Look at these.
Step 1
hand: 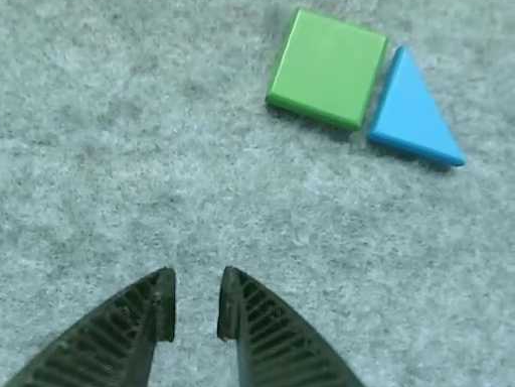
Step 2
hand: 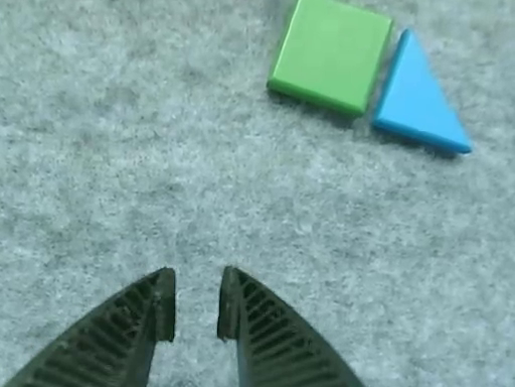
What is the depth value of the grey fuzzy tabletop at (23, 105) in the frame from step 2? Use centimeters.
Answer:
16.8
